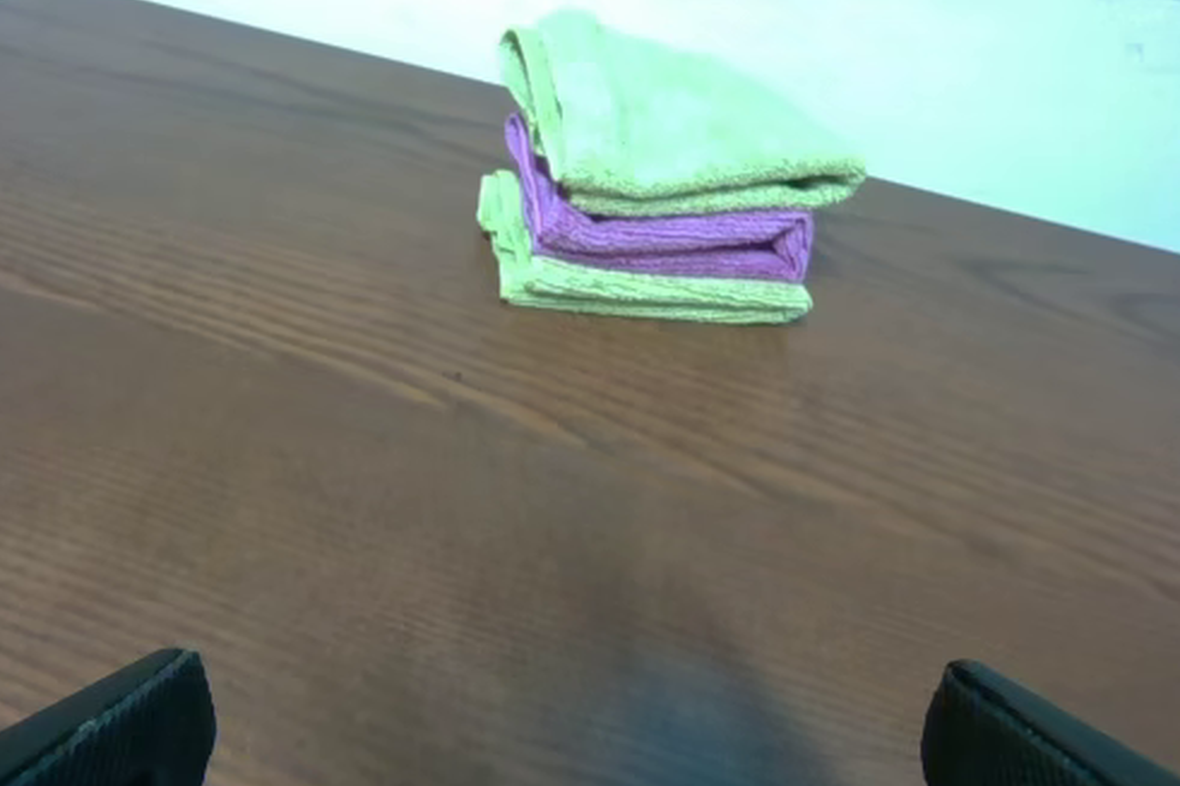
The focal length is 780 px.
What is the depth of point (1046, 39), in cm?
50.4
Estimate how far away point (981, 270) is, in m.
0.489
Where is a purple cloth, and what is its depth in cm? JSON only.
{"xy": [746, 246], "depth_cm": 37.8}
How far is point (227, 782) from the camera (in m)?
0.211
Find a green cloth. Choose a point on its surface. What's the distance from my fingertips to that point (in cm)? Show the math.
Where the fingertips would meet: at (555, 695), depth ≈ 9.5 cm
Green cloth: at (666, 138), depth ≈ 35.1 cm
Ahead = object depth - fingertip depth = 35.1 - 9.5 = 25.6 cm
Right of the fingertips ≈ 4.8 cm
Down from the fingertips ≈ -16.0 cm
Total distance = √(ahead² + right² + down²) = √(25.6² + 4.8² + (-16.0)²) = 30.6 cm
